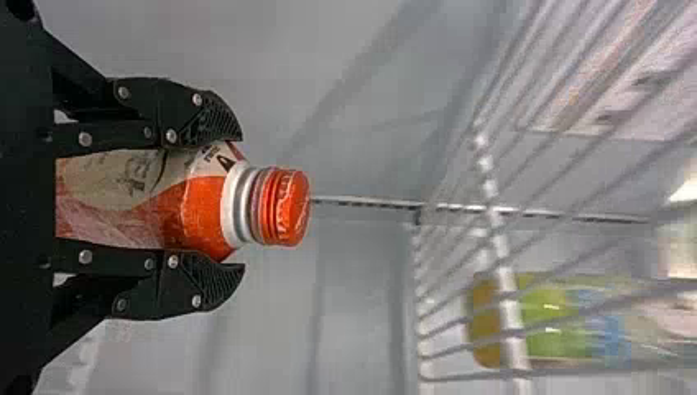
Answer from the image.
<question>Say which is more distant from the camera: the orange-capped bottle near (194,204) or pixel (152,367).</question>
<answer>Pixel (152,367).</answer>
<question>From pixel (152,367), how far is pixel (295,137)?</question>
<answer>Approximately 24.1 centimetres.</answer>
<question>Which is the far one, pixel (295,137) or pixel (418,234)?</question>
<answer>Pixel (418,234).</answer>
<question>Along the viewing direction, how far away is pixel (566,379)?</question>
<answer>Approximately 33.9 centimetres.</answer>
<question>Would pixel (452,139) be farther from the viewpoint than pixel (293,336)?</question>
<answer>No.</answer>
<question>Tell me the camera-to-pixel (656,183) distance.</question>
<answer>Approximately 31.7 centimetres.</answer>
